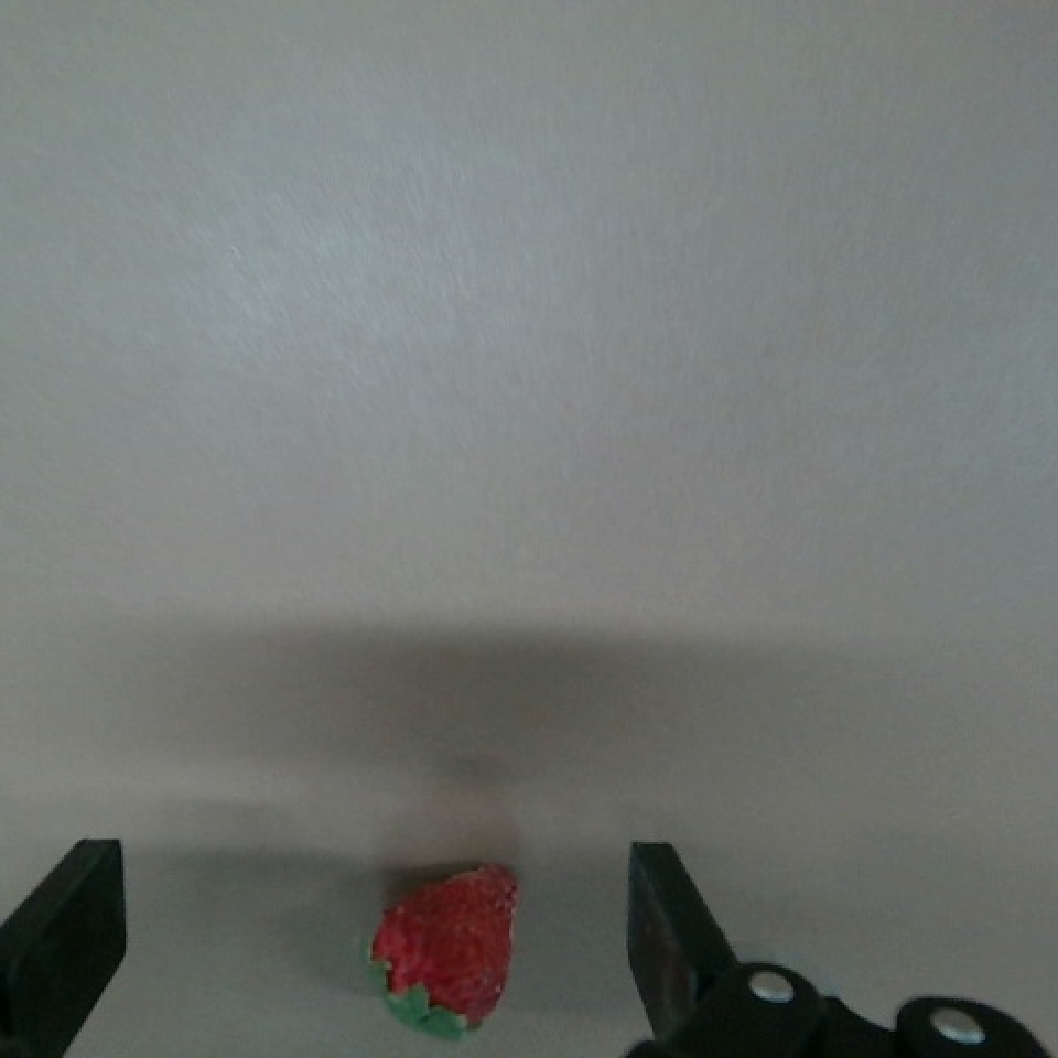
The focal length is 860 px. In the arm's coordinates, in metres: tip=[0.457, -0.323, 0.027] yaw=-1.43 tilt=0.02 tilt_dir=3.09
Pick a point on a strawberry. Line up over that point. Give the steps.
Strawberry: pixel (448, 946)
Going straight down, the gripper lands at: (387, 795)
Offset right in the picture: about 0.014 m
Offset up in the picture: about -0.021 m
Picture right, in the arm's axes = (cos(yaw), sin(yaw)) = (cos(-1.43), sin(-1.43)) = (0.140, -0.990)
Picture up, in the arm's axes = (-sin(yaw), cos(yaw)) = (0.990, 0.140)
Move = offset right * picture right + offset up * picture up = 0.014 * (0.140, -0.990) + (-0.021) * (0.990, 0.140) = (-0.019, -0.017) m
Target = tip + move = (0.457, -0.323) + (-0.019, -0.017) = (0.438, -0.340) m
Length of the move = sqrt((-0.019)^2 + (-0.017)^2) = 0.025 m
Already lined up (within 0.02 m)? 0.025 >= 0.02, so no
